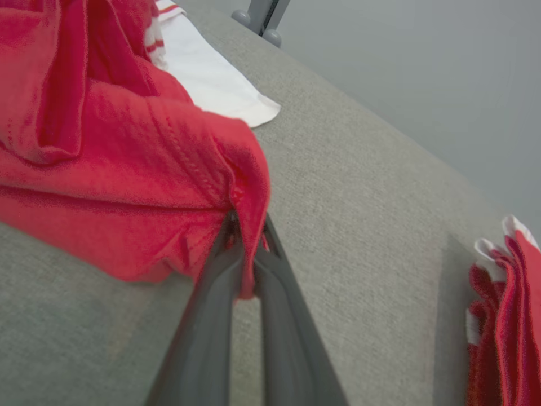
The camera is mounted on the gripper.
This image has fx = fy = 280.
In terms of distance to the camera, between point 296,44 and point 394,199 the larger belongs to point 296,44.
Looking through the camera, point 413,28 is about 45 cm away.
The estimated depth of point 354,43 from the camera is 50 cm.
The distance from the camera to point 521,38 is 41 cm.
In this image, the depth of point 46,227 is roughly 10 cm.
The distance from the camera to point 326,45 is 52 cm.
